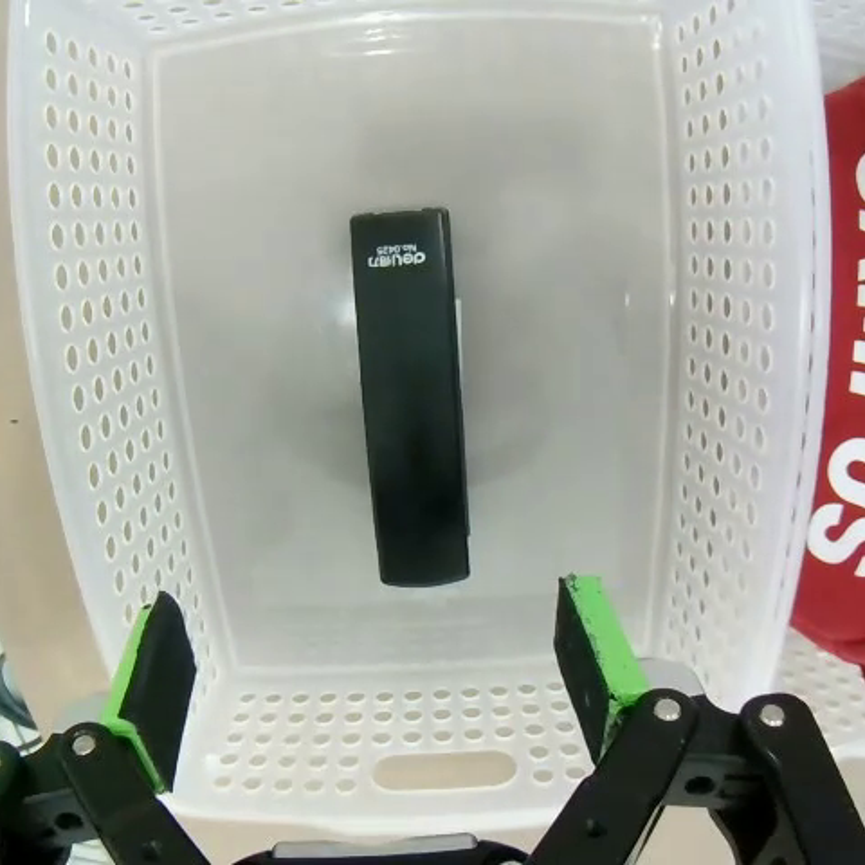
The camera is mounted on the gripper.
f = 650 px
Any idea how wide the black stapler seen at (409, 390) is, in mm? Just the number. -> 28
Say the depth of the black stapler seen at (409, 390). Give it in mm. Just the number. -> 188
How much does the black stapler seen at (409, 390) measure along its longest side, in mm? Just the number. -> 111
